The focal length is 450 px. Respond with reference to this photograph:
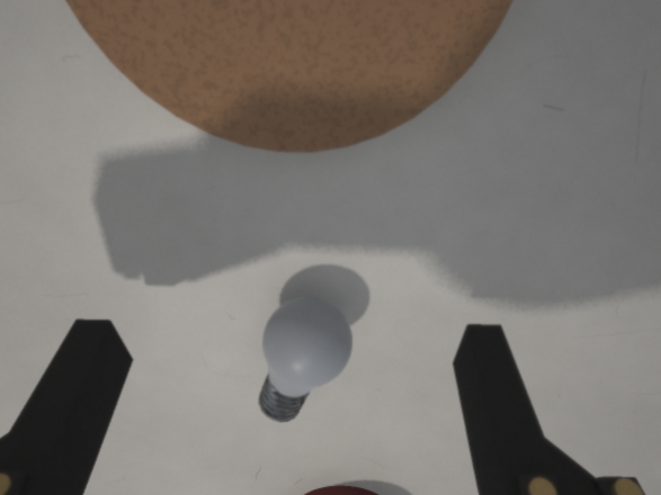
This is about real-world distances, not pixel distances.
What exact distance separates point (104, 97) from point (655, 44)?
11.7cm

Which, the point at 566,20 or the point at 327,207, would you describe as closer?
the point at 566,20

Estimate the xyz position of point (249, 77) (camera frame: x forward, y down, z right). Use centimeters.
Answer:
(9.4, -3.5, -1.7)

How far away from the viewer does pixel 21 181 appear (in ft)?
0.378

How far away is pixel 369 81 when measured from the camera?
3.68 inches

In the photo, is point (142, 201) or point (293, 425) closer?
point (142, 201)

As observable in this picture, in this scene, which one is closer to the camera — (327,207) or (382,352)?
(327,207)

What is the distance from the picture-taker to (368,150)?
10.6 cm

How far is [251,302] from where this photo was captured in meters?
0.135

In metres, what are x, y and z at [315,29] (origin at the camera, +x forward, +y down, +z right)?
(0.088, -0.042, -0.003)

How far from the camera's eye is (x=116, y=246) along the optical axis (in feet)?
0.411

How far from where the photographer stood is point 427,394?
156mm

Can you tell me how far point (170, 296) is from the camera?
0.443 feet

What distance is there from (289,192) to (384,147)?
2.6 cm

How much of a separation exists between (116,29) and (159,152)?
0.028m

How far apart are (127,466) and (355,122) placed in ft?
0.571

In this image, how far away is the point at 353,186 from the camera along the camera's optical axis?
0.367 ft
